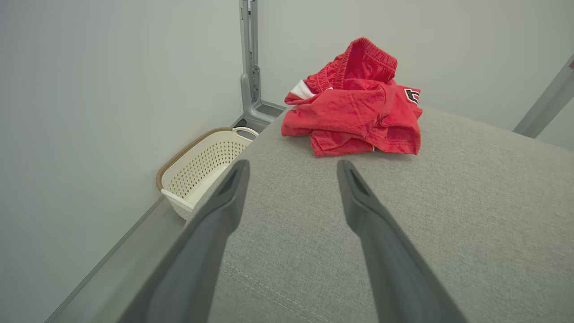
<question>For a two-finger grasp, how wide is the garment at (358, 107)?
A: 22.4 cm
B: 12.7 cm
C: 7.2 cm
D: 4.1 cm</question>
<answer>A: 22.4 cm</answer>
